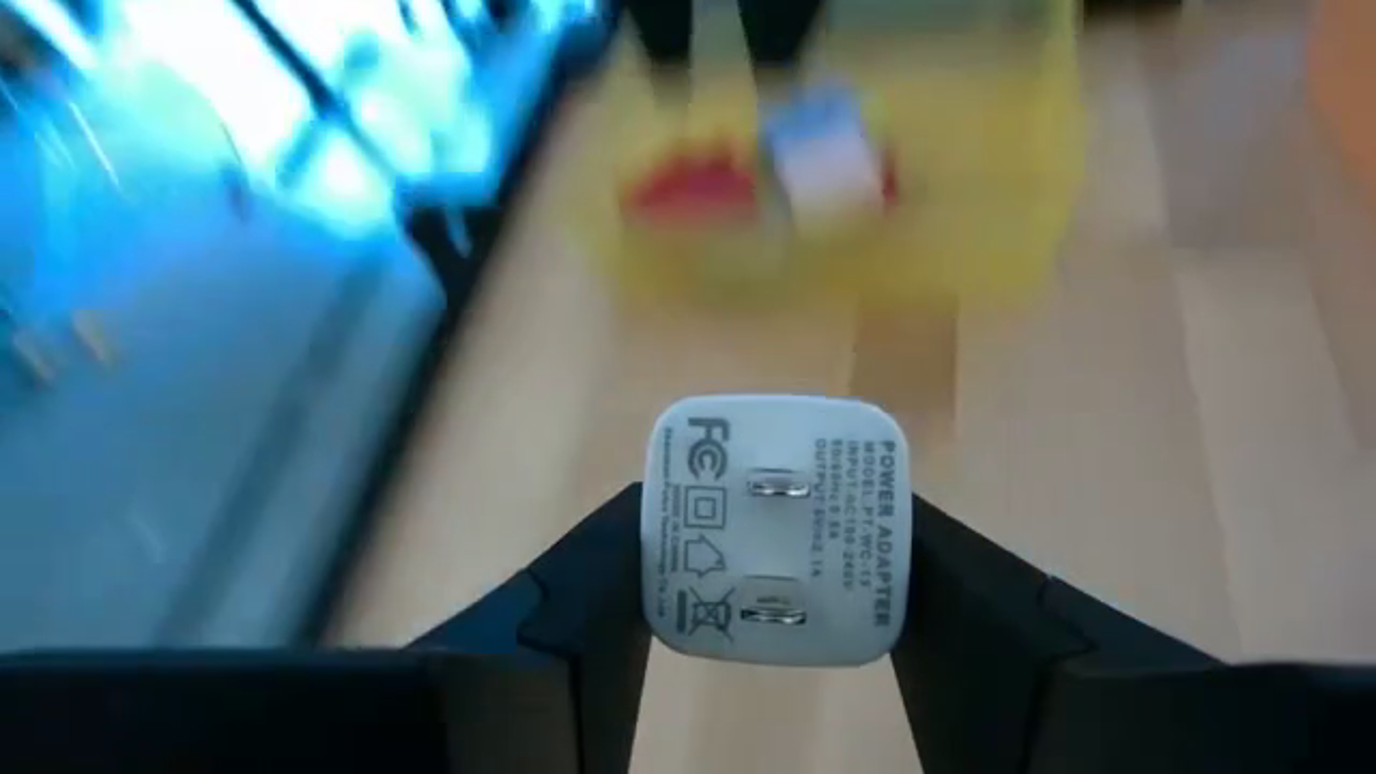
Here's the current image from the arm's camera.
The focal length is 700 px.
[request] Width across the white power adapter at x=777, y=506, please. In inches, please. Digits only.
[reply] 1.2
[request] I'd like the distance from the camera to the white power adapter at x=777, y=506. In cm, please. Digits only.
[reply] 8.0
